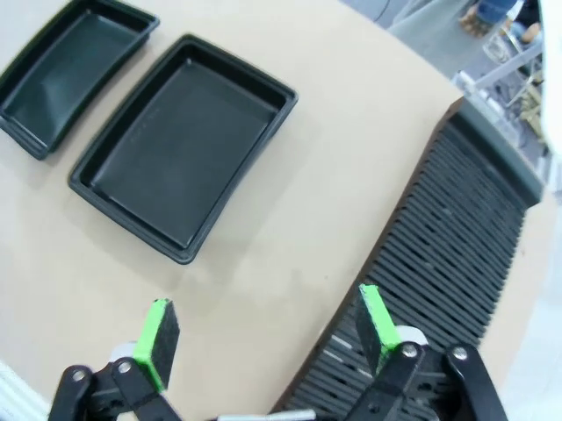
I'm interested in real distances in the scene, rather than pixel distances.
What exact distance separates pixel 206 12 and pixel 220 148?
183 mm

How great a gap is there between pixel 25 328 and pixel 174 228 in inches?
7.72

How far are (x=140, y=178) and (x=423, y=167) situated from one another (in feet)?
0.948

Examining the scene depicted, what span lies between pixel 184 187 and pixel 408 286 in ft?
0.778

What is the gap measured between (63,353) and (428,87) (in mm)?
522

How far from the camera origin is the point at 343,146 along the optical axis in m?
0.323

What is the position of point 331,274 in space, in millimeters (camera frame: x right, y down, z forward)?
(47, 55, 300)

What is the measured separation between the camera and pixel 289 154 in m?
0.310

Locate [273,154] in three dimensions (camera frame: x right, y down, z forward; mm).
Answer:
(-9, -61, 307)

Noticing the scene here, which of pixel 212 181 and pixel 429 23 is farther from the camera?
pixel 429 23

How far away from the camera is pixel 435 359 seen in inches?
3.62

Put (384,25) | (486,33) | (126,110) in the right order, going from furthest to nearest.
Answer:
1. (384,25)
2. (486,33)
3. (126,110)

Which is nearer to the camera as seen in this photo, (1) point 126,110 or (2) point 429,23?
(1) point 126,110

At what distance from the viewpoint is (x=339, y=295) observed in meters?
0.299

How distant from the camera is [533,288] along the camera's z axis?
0.359 meters

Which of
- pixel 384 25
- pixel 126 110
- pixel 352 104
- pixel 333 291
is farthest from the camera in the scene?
pixel 384 25

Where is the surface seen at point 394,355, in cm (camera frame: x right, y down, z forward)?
(3.6, 4.5, 9.2)

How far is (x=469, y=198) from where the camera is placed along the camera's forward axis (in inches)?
12.78

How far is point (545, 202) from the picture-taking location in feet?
1.284

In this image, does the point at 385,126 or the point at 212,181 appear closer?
the point at 212,181

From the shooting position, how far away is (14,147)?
0.825 ft

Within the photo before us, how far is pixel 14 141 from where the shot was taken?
252 mm
